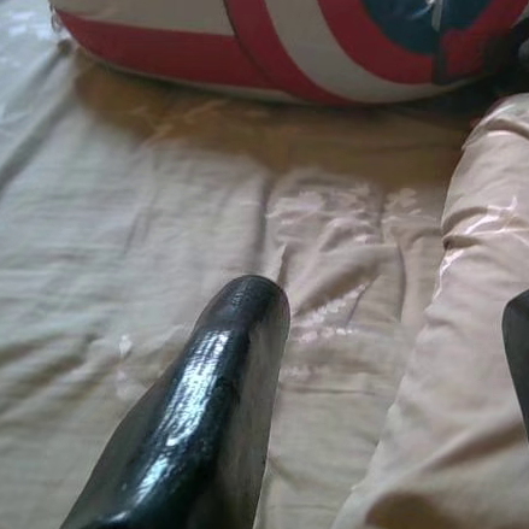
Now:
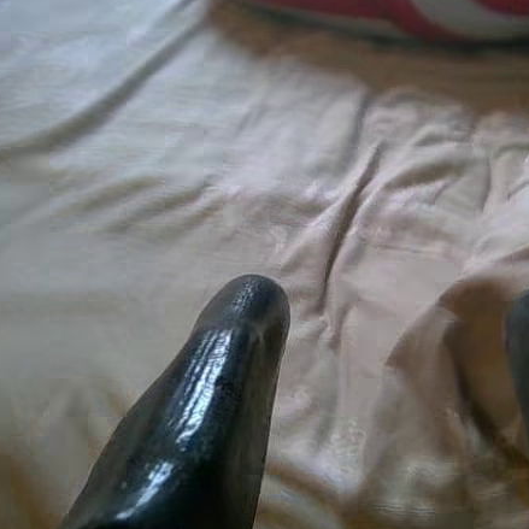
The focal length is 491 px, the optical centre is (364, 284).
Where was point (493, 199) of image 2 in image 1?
[410, 300]
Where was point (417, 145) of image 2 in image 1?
[325, 248]
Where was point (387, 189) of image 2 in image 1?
[299, 315]
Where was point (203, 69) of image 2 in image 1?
[75, 166]
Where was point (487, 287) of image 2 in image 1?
[417, 505]
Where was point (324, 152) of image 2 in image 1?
[226, 270]
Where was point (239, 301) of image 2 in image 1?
on the gripper
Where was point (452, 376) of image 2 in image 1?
out of view
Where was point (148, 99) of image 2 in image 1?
[10, 218]
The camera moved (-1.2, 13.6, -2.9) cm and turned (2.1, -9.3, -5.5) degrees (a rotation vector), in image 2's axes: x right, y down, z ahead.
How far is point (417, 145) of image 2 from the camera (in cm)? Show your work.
In image 1: (325, 248)
Lens distortion: small
With the camera's turn undone = (325, 248) rotated by (-2.1, 9.3, 5.5) degrees = (408, 266)
Shift in y = 266 - 145 = 121 px
Pixels from centre = 266 - 284 = -18 px
Depth = (focal length * move down - pixels from centre * move ahead) / shift = (491 * 13.6 - (-18) * (-2.9)) / 121 = (6677.6 - 52.2) / 121 = 6625.4 / 121 = 54.8 cm
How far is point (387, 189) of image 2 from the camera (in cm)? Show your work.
In image 1: (299, 315)
Lens distortion: small
With the camera's turn undone = (299, 315) rotated by (-2.1, 9.3, 5.5) degrees = (375, 330)
Shift in y = 330 - 189 = 141 px
Pixels from centre = 330 - 284 = 46 px
Depth = (focal length * move down - pixels from centre * move ahead) / shift = (491 * 13.6 - 46 * (-2.9)) / 141 = (6677.6 - (-133.4)) / 141 = 6811 / 141 = 48.3 cm
